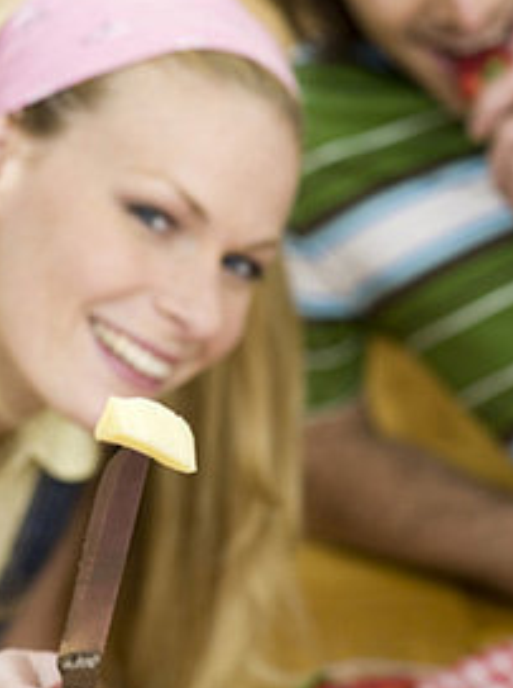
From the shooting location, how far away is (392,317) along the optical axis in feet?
5.92

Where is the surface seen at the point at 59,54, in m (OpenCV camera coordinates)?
(-0.12, -0.17, 1.26)

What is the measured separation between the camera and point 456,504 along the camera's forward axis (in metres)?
1.89

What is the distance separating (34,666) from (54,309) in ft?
1.14

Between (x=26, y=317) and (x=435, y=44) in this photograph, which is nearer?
(x=26, y=317)

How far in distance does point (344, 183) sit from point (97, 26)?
0.54 metres

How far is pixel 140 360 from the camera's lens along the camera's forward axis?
122cm

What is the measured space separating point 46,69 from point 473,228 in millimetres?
600

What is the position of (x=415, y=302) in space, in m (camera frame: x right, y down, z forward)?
(0.13, -0.04, 1.78)

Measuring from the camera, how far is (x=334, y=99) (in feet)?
5.88

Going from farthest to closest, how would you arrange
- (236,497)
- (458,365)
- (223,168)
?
1. (458,365)
2. (236,497)
3. (223,168)

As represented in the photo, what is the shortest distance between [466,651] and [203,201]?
0.72 m

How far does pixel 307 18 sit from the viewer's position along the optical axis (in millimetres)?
1827

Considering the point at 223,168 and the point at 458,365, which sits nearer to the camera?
the point at 223,168

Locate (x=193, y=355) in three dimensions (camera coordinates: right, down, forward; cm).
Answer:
(-4, 1, 124)

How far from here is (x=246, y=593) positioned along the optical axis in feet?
4.97

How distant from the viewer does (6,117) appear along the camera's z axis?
126 centimetres

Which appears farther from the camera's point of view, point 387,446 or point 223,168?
point 387,446

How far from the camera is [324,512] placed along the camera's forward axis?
194 cm

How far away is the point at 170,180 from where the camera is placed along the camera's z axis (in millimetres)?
1222

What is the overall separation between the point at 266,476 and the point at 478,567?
437 mm

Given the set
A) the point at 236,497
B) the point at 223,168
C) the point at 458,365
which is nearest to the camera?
the point at 223,168

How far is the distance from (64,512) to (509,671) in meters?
0.45
